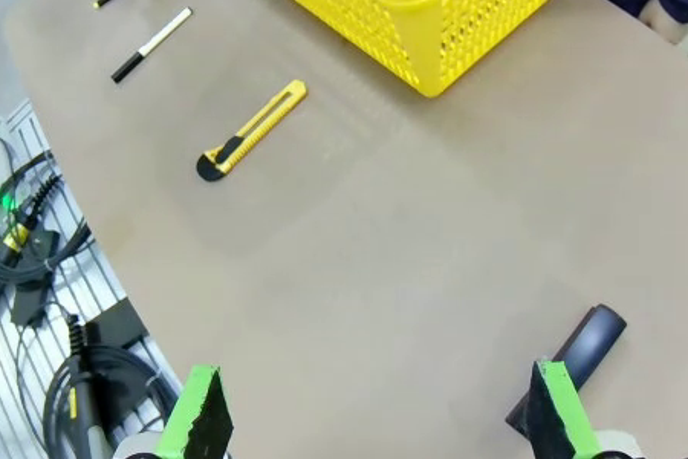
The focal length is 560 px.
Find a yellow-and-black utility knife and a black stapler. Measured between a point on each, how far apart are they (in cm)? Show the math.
Yellow-and-black utility knife: at (253, 129), depth ≈ 57.0 cm
Black stapler: at (592, 340), depth ≈ 37.9 cm
Gap across the image ≈ 33.6 cm
Depth gap = 57.0 − 37.9 = 19.1 cm
Straight-line distance = √(gap across the image² + depth gap²) = √(33.6² + 19.1²) = 38.6 cm
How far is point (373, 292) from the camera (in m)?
0.483
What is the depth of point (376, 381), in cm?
45.1
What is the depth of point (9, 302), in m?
0.728
